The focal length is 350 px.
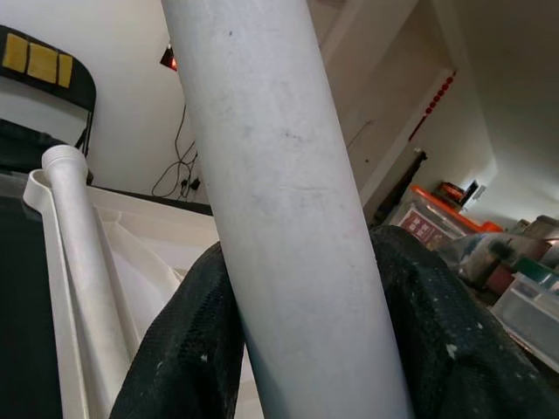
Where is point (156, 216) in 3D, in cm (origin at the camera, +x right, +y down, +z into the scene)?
(-17.6, 1.6, 48.9)

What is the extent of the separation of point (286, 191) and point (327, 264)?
0.015 metres

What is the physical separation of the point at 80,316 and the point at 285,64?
30.4 centimetres

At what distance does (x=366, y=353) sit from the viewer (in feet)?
0.208

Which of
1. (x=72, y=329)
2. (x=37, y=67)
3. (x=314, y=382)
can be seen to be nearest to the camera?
(x=314, y=382)

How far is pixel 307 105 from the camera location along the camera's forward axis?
66mm

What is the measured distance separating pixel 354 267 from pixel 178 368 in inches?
1.39

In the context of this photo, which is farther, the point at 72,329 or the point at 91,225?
the point at 91,225

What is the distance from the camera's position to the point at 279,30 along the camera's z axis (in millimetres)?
66

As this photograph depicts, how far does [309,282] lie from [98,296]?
301 millimetres

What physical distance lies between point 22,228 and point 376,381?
0.437m

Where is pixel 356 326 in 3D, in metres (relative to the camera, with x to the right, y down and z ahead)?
(0.014, 0.022, 0.064)

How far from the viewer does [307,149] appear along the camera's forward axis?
0.065 m

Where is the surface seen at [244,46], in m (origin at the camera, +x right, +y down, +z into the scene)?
(-0.007, -0.030, 0.066)

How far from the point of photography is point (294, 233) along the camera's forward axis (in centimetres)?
6.4

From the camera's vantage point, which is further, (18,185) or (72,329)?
(18,185)

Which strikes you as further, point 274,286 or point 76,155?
point 76,155

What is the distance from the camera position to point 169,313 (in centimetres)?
6.7

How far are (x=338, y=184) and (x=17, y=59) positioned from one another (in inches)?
46.85

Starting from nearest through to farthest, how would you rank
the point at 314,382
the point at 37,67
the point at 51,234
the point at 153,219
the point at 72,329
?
the point at 314,382, the point at 72,329, the point at 51,234, the point at 153,219, the point at 37,67

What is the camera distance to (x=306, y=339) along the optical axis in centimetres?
6.3

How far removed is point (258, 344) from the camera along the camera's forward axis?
67 millimetres

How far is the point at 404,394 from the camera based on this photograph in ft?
0.216
